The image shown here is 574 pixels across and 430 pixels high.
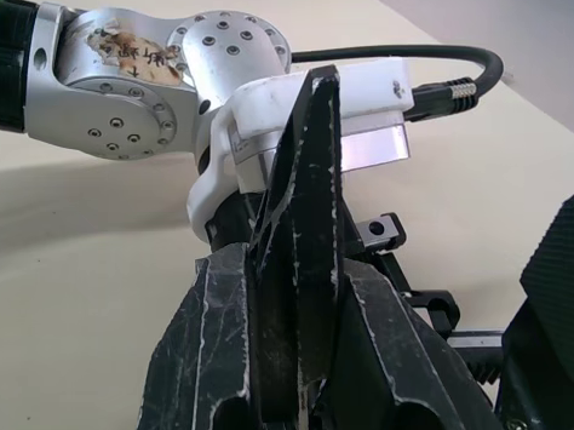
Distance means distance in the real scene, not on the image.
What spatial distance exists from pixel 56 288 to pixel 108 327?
34mm

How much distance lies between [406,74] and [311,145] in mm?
65

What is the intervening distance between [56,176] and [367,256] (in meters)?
0.19

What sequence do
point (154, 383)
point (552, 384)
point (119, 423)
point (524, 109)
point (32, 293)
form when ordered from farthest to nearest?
point (524, 109) → point (32, 293) → point (119, 423) → point (552, 384) → point (154, 383)

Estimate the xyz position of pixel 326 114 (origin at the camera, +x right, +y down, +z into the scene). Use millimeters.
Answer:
(6, -15, 70)

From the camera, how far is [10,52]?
173mm

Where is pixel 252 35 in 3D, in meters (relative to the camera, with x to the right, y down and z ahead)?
(-0.015, -0.077, 0.203)

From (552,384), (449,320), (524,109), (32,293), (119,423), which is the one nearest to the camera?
(552,384)

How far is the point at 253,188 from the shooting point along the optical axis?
141 mm

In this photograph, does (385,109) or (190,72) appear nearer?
(385,109)

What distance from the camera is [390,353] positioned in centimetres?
6.4

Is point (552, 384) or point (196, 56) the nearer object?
point (552, 384)

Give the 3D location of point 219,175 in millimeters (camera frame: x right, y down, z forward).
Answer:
(-22, -13, 156)

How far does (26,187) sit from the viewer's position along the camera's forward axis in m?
0.25

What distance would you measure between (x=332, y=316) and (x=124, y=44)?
0.524ft

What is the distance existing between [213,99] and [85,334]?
0.11 m

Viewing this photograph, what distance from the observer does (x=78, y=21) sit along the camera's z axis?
189 millimetres

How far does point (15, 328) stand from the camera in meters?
0.19

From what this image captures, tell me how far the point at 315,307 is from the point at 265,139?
66 mm

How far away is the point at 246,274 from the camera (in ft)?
0.25

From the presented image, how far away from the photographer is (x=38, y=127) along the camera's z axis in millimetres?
189

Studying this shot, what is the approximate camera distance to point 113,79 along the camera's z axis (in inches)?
7.14

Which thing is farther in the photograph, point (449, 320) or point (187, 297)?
point (449, 320)
